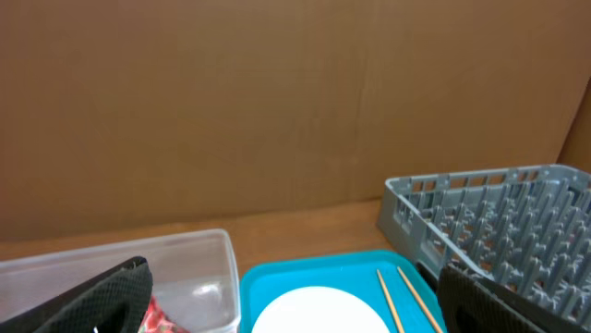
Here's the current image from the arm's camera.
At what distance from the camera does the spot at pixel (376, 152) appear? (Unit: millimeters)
Roughly 708 millimeters.
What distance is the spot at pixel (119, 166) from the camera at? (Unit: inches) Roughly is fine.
Roughly 23 inches.
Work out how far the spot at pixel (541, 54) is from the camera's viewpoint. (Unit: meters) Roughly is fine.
Roughly 0.71 meters.
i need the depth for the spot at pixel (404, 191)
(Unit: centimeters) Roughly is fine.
Roughly 66 centimeters.
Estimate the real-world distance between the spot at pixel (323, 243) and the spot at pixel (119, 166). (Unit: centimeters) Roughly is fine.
Roughly 43 centimeters.
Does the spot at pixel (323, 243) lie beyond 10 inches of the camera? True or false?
True.
